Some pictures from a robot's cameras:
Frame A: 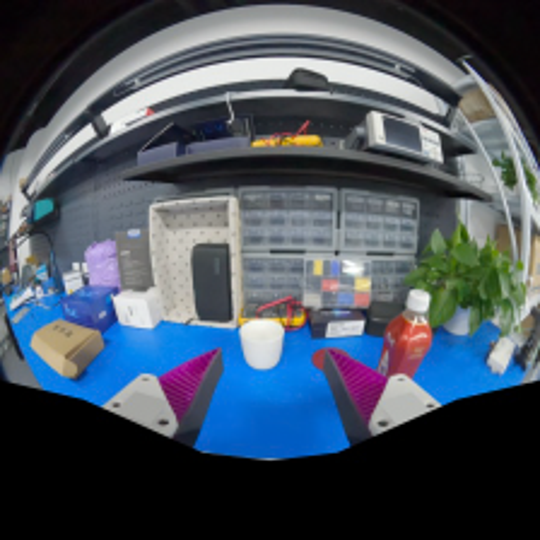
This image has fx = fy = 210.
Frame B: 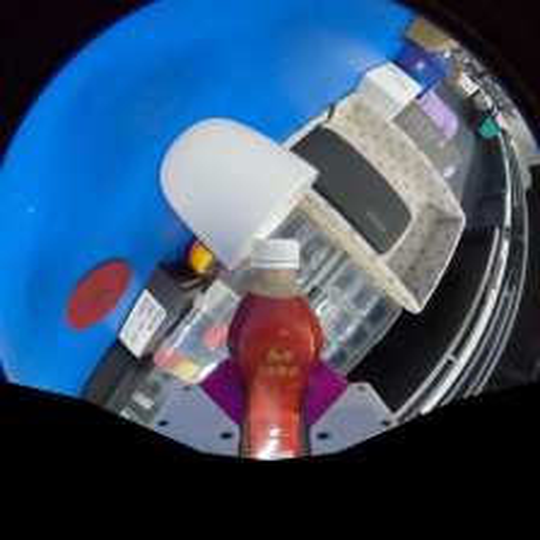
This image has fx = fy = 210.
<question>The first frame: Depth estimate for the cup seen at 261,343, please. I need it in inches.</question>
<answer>14.3 in</answer>
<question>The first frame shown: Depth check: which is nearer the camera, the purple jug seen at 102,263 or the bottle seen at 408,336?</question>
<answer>The bottle</answer>
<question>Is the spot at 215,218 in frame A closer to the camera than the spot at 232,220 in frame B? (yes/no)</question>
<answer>No</answer>
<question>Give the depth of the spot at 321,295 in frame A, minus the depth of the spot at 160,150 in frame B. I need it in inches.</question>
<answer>17.9 in</answer>
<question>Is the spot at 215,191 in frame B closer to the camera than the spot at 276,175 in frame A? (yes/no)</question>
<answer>Yes</answer>
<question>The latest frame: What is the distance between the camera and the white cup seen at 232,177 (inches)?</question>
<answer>3.8 in</answer>
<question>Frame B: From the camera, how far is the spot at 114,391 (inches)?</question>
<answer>8.1 in</answer>
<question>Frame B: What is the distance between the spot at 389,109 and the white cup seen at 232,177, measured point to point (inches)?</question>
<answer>15.2 in</answer>
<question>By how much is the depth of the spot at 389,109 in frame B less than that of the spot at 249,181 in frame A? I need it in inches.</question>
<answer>17.3 in</answer>
